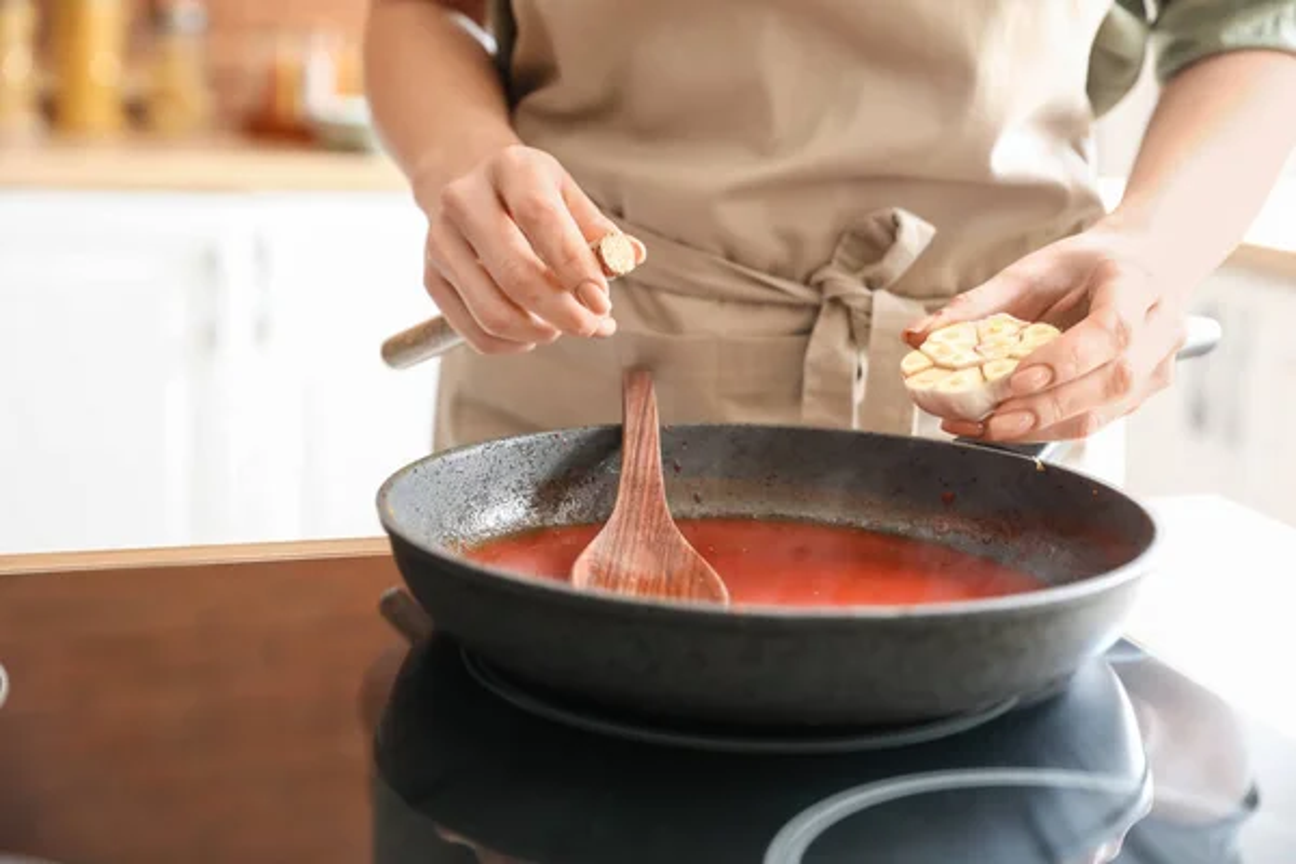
For this photo, is the wooden spatula located at (644, 521) or the black frying pan located at (780, 638) closer to the camera? Answer: black frying pan
